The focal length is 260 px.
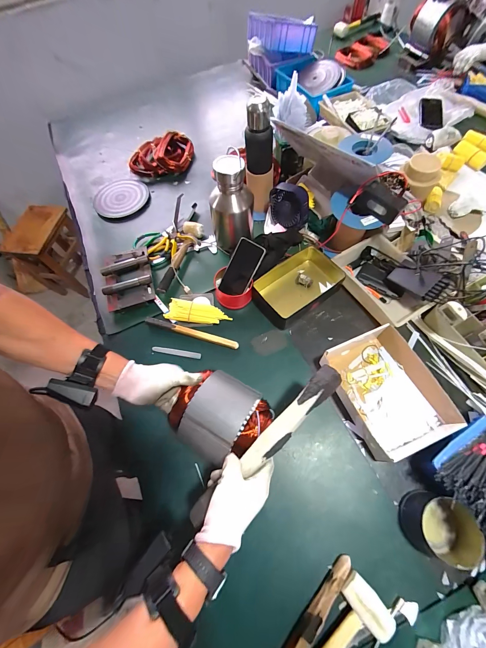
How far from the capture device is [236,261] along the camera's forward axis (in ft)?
2.359

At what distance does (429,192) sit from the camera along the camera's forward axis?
31.71 inches

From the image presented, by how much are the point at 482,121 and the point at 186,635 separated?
1.640m

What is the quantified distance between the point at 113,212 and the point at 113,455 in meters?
0.783

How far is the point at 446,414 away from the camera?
0.551 m

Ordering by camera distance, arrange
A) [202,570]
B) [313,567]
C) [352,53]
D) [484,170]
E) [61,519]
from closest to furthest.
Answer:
[202,570] < [61,519] < [313,567] < [484,170] < [352,53]

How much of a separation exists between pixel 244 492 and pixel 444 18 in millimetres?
1817

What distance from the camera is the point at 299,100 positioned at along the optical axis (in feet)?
2.674

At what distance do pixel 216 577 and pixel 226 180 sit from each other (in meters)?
0.728

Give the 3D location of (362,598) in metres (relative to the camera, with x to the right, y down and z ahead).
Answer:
(0.200, 0.460, 0.443)

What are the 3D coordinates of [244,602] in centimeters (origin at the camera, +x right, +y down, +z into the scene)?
(0.4, 49.8, 47.2)

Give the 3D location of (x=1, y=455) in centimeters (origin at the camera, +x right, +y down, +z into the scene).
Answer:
(-24.9, 13.5, 27.3)

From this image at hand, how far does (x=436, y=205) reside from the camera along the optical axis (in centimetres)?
82.7

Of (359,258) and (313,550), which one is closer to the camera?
(313,550)

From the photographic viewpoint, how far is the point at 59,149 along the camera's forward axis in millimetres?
1164

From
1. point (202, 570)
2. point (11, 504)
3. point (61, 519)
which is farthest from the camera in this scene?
point (61, 519)

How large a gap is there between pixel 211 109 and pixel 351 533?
5.151 feet

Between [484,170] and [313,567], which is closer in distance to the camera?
[313,567]

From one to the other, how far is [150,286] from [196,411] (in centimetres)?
43.0

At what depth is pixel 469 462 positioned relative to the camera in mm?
467

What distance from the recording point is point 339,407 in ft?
1.995

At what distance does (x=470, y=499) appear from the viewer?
43.8 centimetres

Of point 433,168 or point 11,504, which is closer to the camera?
point 11,504
